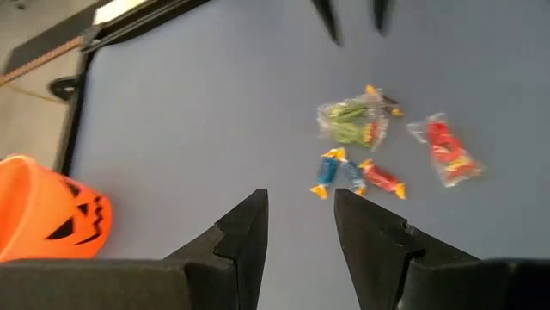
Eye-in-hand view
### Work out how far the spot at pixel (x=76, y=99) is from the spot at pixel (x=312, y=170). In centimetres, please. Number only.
52.9

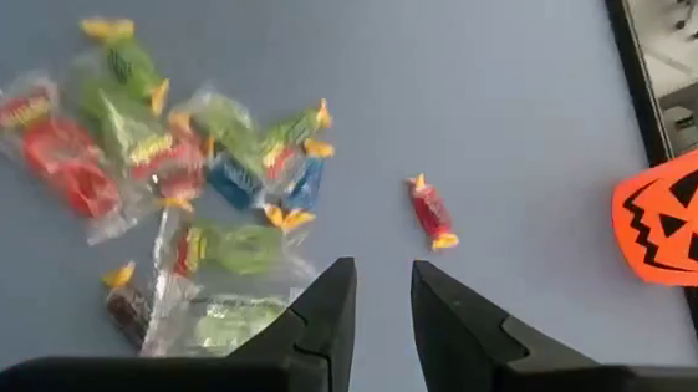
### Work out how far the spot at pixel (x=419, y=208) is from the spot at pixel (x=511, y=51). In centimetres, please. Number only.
20.8

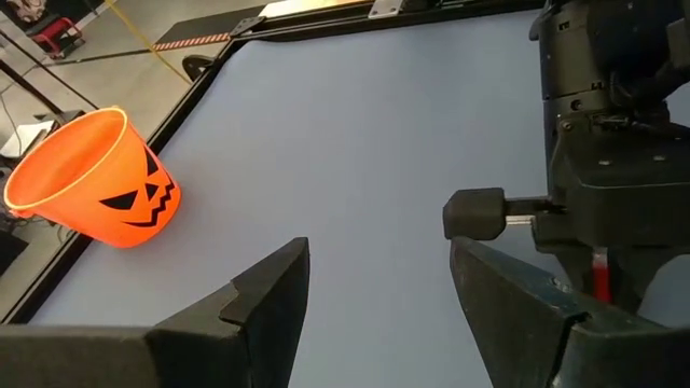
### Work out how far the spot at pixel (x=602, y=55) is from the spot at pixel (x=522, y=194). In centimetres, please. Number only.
16.5

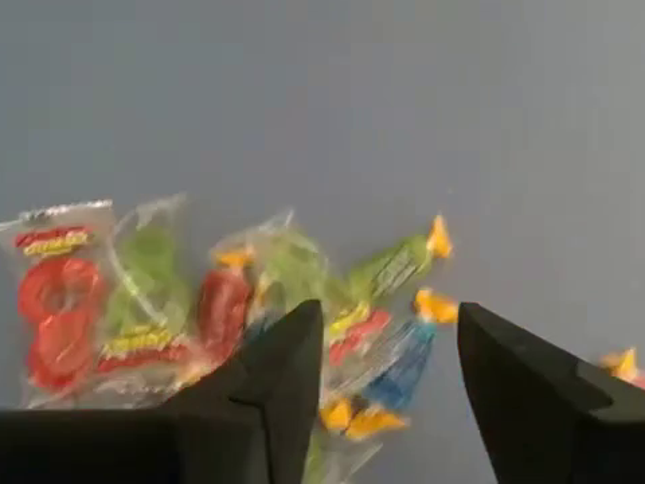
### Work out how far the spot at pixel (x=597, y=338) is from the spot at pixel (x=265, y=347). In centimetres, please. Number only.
13.9

